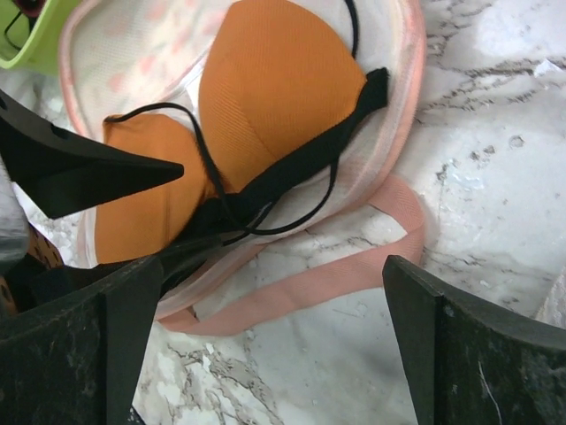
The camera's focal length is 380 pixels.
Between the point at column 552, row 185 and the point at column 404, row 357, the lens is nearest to the point at column 404, row 357.
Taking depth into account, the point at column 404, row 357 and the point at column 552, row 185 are 4.3 inches apart.
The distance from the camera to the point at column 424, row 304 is 4.1 inches.
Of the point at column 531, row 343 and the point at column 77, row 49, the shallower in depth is the point at column 531, row 343.
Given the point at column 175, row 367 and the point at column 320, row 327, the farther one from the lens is the point at column 175, row 367.
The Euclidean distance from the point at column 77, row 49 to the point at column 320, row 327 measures 15.1 inches.
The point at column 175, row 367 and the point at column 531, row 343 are 10.5 inches apart.
